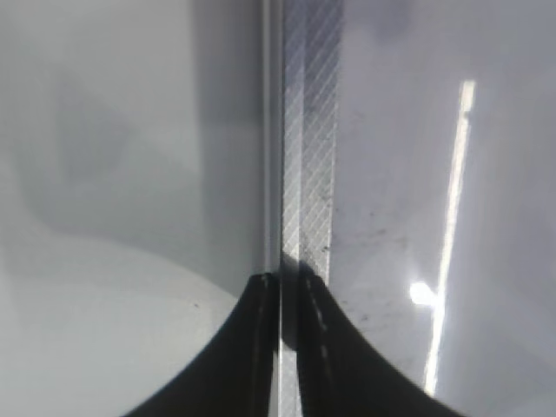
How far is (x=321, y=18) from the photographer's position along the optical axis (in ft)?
0.332

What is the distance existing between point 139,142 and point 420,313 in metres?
0.104

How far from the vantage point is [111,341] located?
12.0 cm

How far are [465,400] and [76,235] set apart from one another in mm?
154

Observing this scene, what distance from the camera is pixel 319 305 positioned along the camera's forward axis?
9.7cm

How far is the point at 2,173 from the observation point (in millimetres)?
98

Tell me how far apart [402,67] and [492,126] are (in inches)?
1.45

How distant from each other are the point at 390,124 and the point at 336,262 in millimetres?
42

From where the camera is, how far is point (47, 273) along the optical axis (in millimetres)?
108

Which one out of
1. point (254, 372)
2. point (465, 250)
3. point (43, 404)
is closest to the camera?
point (254, 372)

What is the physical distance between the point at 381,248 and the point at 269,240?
0.034 metres

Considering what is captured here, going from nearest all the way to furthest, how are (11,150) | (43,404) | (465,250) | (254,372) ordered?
(254,372) < (11,150) < (43,404) < (465,250)

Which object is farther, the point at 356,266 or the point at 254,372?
the point at 356,266

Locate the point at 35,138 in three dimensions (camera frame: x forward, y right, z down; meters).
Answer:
(0.098, -0.055, -0.013)

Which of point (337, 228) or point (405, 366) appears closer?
point (337, 228)

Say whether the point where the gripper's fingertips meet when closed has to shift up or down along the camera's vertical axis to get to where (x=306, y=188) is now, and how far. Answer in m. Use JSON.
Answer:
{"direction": "up", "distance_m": 0.037}

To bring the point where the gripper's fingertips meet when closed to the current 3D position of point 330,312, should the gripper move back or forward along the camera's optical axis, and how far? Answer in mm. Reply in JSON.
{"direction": "back", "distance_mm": 25}

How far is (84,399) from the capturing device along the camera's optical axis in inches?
4.85

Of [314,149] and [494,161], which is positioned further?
[494,161]

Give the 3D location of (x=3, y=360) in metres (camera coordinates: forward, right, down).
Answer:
(0.111, -0.071, 0.043)

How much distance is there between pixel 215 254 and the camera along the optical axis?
0.123m

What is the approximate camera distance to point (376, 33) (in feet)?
0.350

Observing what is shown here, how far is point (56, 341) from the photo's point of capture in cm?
11.5

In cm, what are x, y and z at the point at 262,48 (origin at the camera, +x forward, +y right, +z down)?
(10.5, -0.4, -3.6)

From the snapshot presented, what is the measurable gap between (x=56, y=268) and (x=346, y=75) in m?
0.087

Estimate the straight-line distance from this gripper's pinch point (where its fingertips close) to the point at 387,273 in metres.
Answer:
0.035

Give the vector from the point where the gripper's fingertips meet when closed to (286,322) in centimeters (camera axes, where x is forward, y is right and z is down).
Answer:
(0.5, 0.0, 0.2)
